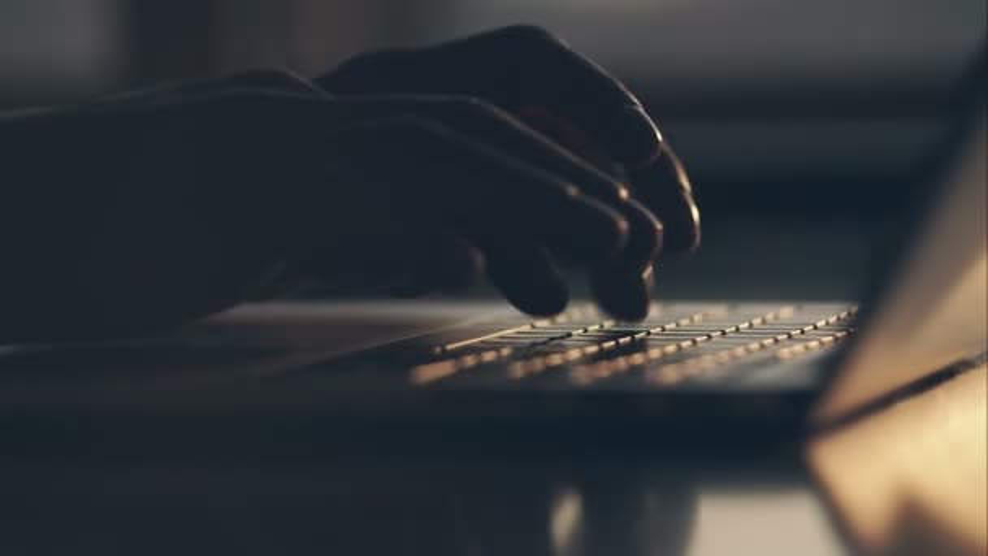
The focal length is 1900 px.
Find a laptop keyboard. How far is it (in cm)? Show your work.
Location: (637, 347)
Edges: (410, 373), (852, 327)
Size in pixels = sqrt((852 - 410)^2 + (373 - 327)^2) = 444 px
True size ≈ 11.5 cm
Depth = focal length * true size / size in pixels = 1900 * 11.5 / 444 = 49.2 cm
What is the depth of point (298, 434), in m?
0.415
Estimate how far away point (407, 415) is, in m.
0.412
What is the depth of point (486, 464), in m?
0.404
